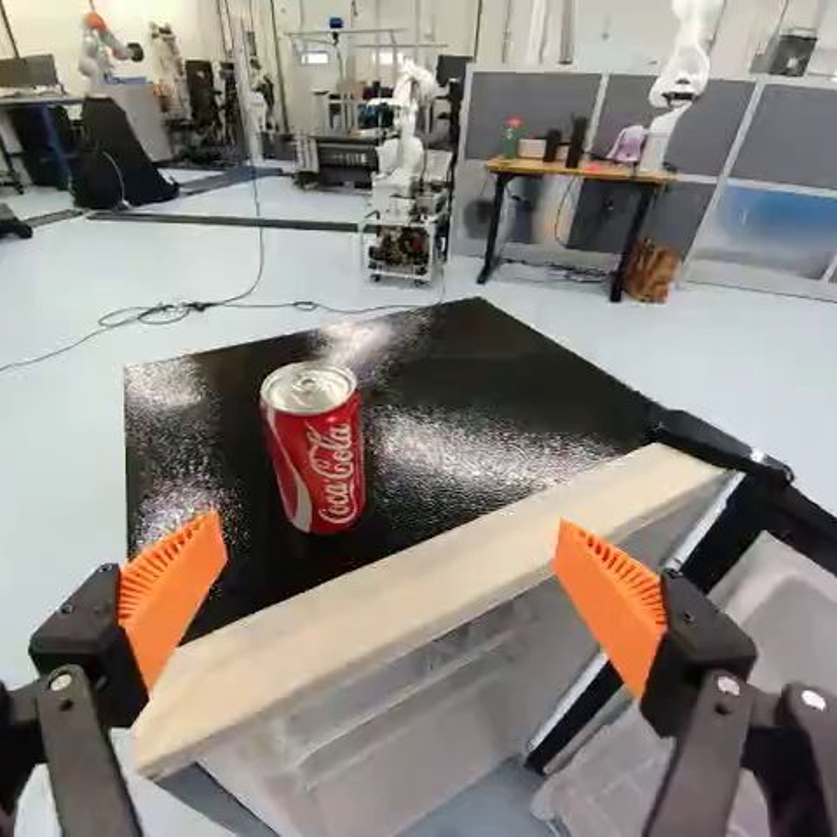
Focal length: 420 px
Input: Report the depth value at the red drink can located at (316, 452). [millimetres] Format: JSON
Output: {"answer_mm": 235}
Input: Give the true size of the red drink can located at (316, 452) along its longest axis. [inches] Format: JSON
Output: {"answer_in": 4.5}
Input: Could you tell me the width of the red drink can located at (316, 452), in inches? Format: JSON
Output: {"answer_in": 2.1}
